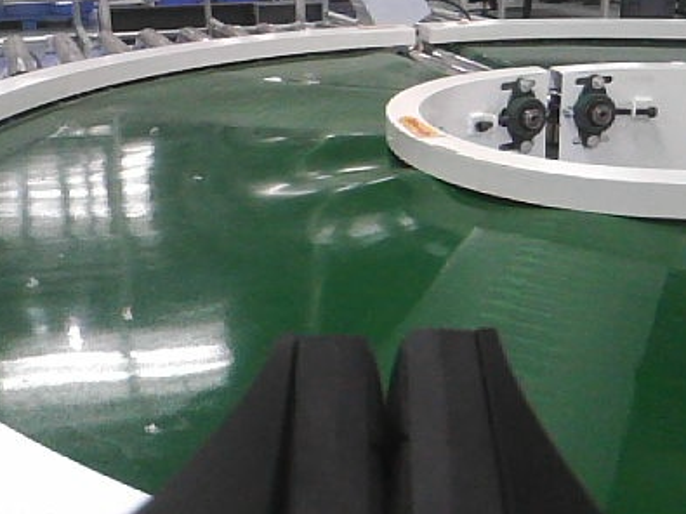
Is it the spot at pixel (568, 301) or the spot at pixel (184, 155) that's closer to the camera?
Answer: Looks like the spot at pixel (568, 301).
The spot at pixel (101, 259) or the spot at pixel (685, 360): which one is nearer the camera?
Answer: The nearer one is the spot at pixel (685, 360).
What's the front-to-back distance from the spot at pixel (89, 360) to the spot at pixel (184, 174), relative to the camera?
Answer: Roughly 34.6 cm.
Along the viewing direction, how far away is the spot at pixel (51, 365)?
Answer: The depth is 51.4 cm.
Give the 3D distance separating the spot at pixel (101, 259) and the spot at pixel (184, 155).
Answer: Close to 28.8 cm.
